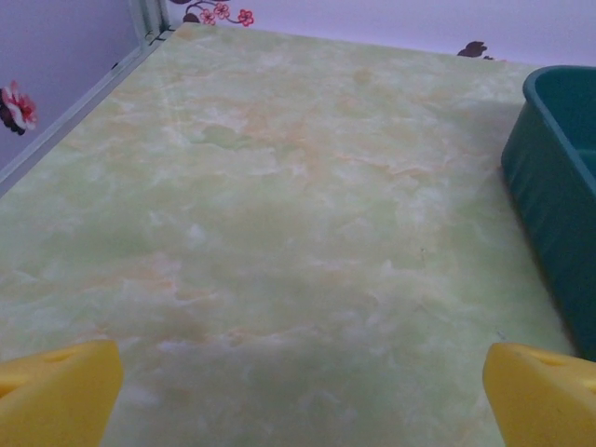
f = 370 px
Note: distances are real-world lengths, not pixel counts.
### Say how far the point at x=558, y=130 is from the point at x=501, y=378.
16.5cm

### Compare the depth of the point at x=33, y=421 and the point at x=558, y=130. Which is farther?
the point at x=558, y=130

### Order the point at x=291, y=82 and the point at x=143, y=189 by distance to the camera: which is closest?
the point at x=143, y=189

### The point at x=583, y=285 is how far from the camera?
17.3cm

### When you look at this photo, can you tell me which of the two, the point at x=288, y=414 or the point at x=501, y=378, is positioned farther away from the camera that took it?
the point at x=288, y=414

